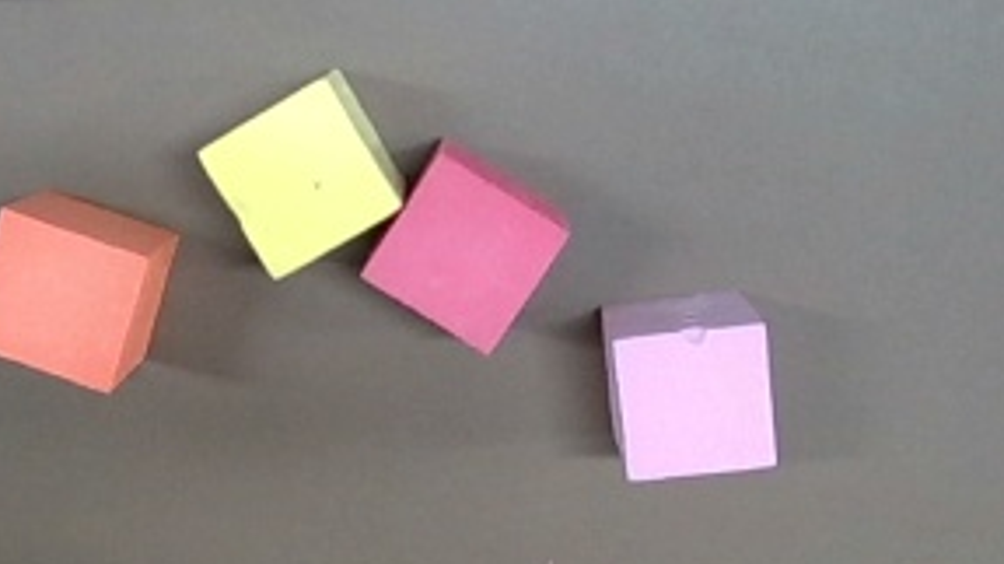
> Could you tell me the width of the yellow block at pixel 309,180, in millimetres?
Around 61 millimetres across.
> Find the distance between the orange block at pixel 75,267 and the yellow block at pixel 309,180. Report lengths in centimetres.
The distance is about 10.0 centimetres.
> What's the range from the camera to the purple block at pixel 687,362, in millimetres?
About 528 millimetres from the camera.
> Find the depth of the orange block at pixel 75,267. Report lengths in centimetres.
Estimated at 53.2 centimetres.
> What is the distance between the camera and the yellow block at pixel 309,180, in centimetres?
Roughly 51.9 centimetres.
